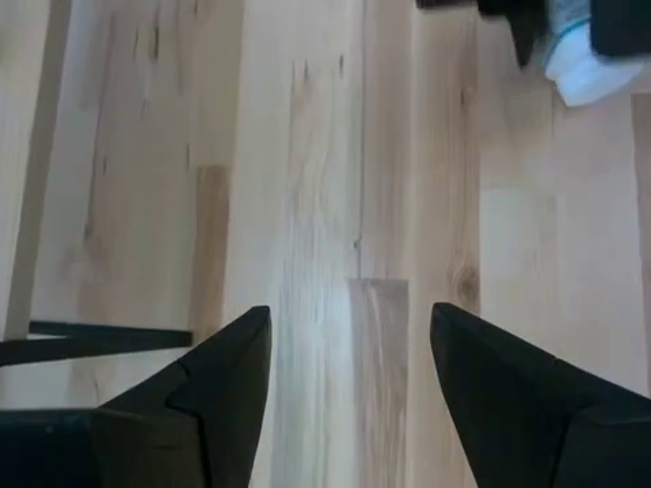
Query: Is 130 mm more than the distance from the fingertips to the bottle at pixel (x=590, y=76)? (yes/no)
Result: no
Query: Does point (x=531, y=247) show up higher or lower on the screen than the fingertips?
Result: higher
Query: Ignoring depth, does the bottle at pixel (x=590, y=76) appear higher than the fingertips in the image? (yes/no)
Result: yes
